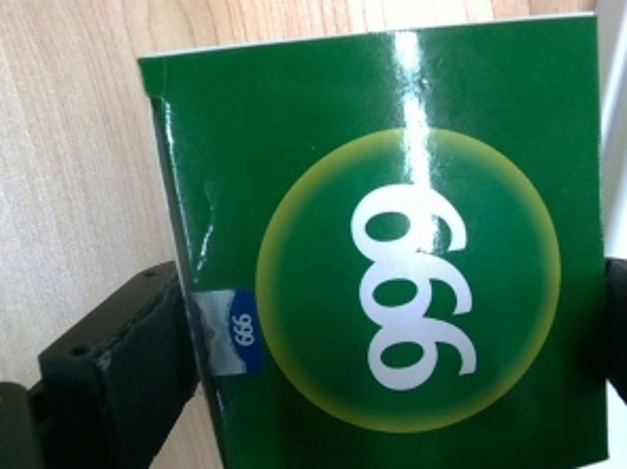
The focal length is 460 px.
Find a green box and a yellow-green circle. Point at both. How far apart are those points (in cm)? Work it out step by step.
Green box: pixel (381, 155), depth ≈ 7.6 cm
Yellow-green circle: pixel (328, 168), depth ≈ 7.5 cm
Gap across the image ≈ 0.9 cm
Depth gap = 7.6 − 7.5 = 0.1 cm
Distance = √(gap across the image² + depth gap²) = √(0.9² + 0.1²) = 0.9 cm
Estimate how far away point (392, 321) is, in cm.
8.1
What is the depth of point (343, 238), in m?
0.077
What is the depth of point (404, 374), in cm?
8.3
